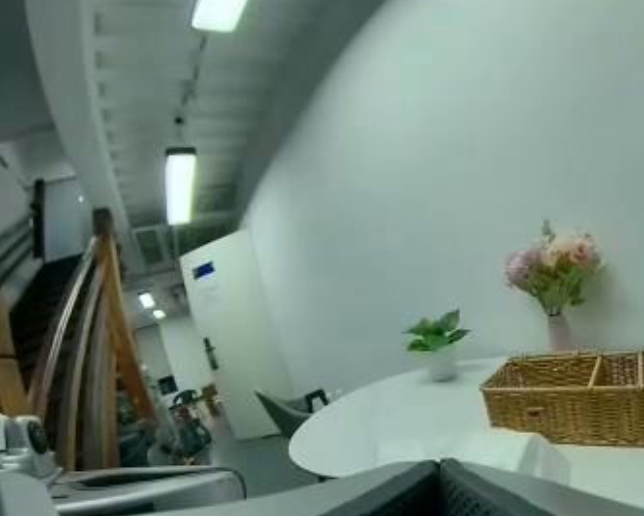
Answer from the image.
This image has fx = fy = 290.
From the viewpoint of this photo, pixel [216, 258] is 3.36 metres away.
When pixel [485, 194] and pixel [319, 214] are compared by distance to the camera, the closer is pixel [485, 194].
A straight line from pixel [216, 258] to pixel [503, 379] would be 3.28 metres long.
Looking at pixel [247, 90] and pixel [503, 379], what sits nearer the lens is pixel [503, 379].
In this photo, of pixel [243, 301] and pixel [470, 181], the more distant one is pixel [243, 301].
